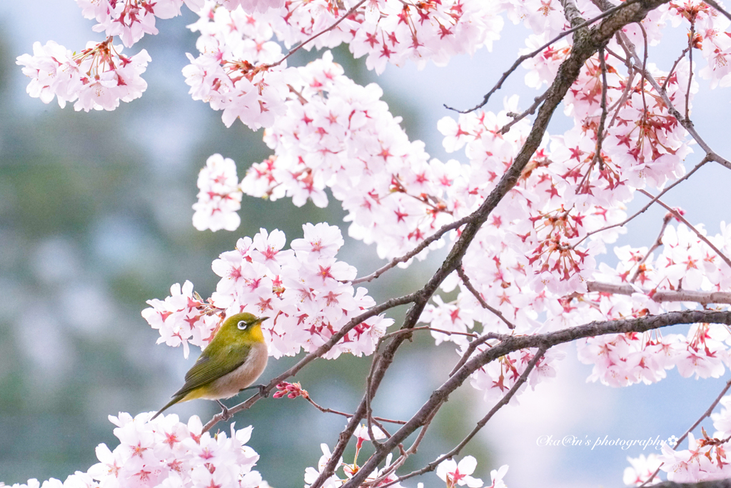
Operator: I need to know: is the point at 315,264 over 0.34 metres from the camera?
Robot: Yes
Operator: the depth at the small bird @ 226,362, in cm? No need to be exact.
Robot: Its depth is about 61 centimetres.
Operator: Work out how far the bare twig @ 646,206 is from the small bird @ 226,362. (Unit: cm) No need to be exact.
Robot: roughly 33 centimetres
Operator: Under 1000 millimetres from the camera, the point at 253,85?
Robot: Yes
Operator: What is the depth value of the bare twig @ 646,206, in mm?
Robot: About 556 millimetres.
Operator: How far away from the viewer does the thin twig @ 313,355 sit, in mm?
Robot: Looks like 503 millimetres.
